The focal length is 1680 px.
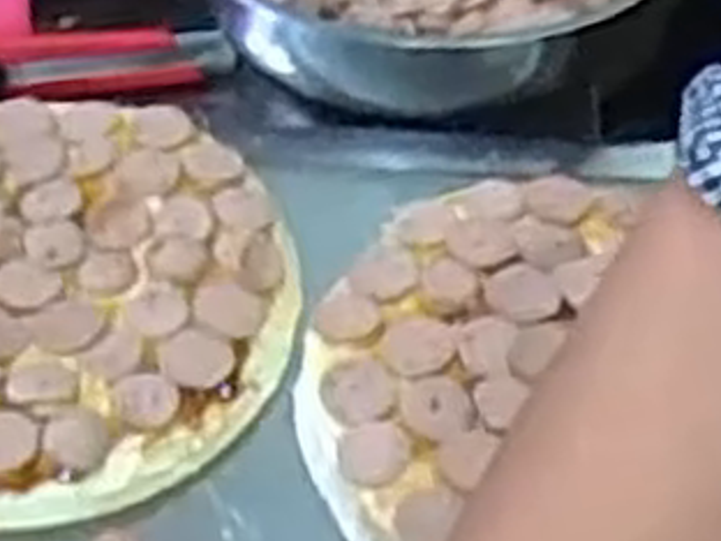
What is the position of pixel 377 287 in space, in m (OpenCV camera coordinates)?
(0.007, 0.007, 0.639)

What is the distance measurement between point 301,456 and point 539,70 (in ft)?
0.84

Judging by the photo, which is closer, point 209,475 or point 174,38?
point 209,475

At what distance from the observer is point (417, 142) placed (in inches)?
30.90

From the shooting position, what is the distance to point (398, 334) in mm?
614

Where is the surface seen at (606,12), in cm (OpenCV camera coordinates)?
(11.4, -11.9, 77.1)

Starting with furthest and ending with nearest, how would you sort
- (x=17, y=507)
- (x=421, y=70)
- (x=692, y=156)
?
(x=421, y=70) → (x=17, y=507) → (x=692, y=156)

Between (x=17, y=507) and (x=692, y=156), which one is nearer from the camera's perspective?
(x=692, y=156)

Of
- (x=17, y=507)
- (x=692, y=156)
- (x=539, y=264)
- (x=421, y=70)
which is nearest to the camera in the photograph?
(x=692, y=156)

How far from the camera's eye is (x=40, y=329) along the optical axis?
0.61m

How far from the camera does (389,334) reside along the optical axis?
2.017 ft

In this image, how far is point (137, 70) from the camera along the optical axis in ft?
2.71

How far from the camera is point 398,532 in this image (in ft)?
1.86

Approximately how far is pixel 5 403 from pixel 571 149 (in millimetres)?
308

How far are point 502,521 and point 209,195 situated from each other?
0.31 m

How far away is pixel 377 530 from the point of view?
573mm

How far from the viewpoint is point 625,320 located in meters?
0.38

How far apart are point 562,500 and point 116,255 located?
12.19 inches

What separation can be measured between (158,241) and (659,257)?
299 millimetres

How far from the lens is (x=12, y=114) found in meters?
0.69

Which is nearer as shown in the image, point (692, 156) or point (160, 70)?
point (692, 156)

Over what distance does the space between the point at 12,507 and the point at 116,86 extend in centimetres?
30.7

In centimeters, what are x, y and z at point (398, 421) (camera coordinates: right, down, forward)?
(1.3, 5.3, 59.0)
